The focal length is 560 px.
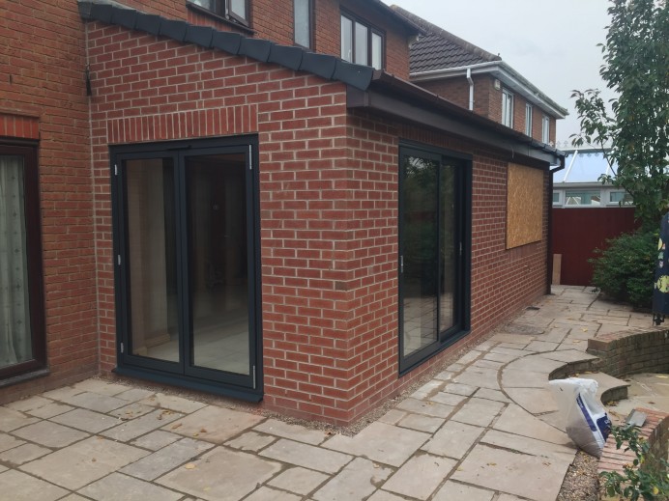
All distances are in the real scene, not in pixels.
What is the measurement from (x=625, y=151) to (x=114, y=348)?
359 inches

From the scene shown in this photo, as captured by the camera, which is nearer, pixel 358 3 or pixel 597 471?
pixel 597 471

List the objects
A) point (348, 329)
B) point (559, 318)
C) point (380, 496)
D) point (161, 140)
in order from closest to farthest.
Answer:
1. point (380, 496)
2. point (348, 329)
3. point (161, 140)
4. point (559, 318)

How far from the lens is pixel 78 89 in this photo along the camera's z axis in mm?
5230

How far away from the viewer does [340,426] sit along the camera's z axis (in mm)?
4156

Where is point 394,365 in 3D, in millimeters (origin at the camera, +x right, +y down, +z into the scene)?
(531, 1011, 4891)

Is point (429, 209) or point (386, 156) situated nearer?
point (386, 156)

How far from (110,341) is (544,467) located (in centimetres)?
398

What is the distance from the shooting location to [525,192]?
915 centimetres

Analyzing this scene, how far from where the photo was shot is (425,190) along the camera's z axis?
5.57 m

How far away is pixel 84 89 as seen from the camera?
5.28m

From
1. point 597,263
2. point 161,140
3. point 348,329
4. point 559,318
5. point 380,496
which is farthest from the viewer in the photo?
point 597,263

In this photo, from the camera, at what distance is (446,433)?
4086 millimetres

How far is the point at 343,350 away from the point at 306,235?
0.91m

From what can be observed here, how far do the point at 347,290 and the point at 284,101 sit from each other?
1496 millimetres

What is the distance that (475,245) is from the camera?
6848 millimetres

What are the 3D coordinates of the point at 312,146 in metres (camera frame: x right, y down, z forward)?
(-0.16, -0.77, 4.12)

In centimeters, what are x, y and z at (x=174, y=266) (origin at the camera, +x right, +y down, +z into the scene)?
(-145, 15, 504)

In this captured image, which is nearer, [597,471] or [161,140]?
[597,471]

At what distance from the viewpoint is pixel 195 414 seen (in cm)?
446

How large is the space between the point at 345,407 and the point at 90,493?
177cm

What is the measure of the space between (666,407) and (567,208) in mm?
7289

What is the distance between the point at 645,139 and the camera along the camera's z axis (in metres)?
10.1
